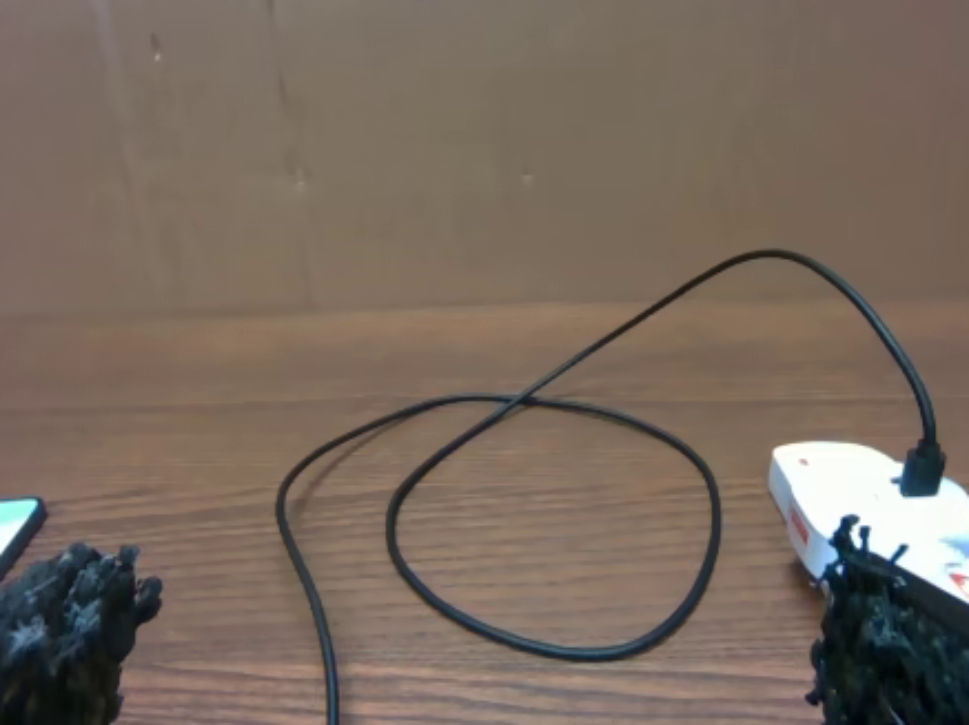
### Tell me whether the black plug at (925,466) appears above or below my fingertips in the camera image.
Above

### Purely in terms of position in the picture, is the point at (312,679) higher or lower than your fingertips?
Lower

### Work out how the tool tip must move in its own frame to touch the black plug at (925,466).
Right by 178mm / down by 103mm / forward by 170mm

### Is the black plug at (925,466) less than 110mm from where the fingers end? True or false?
False

